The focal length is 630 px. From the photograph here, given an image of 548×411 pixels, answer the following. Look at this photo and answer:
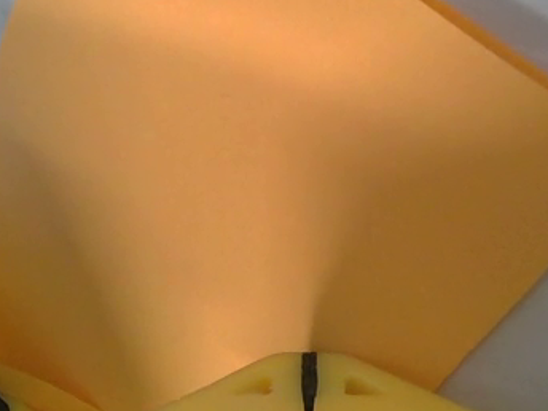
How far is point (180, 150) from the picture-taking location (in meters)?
0.101

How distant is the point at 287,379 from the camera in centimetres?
8.3

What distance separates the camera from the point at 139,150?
0.107 meters

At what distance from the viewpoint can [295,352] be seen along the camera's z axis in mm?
92

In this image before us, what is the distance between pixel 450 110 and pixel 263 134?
2.8 cm

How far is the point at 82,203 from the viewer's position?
0.388 ft

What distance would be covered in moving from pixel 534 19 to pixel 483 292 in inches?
1.33

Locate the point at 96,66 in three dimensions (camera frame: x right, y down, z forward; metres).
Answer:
(-0.030, -0.024, 0.108)

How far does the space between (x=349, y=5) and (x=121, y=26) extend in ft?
0.138

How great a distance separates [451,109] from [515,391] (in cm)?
3.7

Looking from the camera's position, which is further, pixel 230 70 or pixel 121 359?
pixel 121 359

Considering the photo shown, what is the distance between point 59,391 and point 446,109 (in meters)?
0.100

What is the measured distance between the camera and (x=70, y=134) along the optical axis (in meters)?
0.116

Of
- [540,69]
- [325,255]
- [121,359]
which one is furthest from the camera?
[121,359]

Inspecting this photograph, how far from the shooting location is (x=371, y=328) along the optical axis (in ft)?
0.293

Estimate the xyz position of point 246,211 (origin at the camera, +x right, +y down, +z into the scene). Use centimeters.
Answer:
(-0.4, 0.1, 9.7)

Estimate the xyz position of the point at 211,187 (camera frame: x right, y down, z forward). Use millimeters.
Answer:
(-10, -3, 100)

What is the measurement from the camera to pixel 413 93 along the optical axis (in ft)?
0.253

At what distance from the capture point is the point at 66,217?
12.2 centimetres

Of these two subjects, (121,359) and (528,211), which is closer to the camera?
(528,211)

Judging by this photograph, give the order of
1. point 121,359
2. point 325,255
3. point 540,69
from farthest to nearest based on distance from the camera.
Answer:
point 121,359 > point 325,255 > point 540,69
